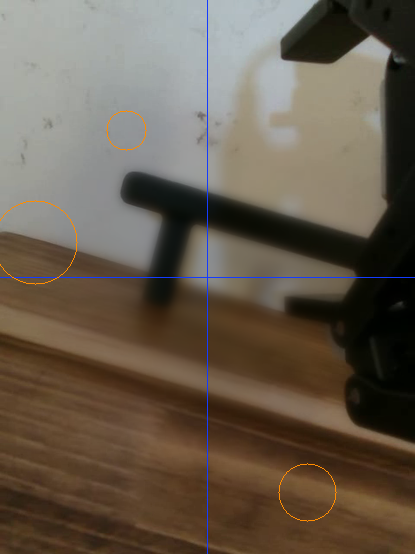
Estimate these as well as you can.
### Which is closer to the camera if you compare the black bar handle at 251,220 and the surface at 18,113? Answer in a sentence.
Measured from the camera, the closer of the black bar handle at 251,220 and the surface at 18,113 is the black bar handle at 251,220.

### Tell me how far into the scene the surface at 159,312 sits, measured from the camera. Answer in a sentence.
Relative to the camera, the surface at 159,312 sits at a depth of 23.9 centimeters.

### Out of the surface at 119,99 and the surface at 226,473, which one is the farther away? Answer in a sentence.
Between the surface at 226,473 and the surface at 119,99, the one that lies farther from the camera is the surface at 119,99.

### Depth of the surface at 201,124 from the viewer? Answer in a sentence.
From where the picture was taken, the surface at 201,124 is about 29.3 centimeters away.

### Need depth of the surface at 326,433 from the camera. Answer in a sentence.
From the viewpoint of this photo, the surface at 326,433 is 17.9 centimeters away.

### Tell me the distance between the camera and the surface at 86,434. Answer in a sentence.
The distance between the lens and the surface at 86,434 is 17.6 centimeters.

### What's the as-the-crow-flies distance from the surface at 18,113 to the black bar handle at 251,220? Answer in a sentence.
The real-world distance between the surface at 18,113 and the black bar handle at 251,220 is approximately 15.9 centimeters.

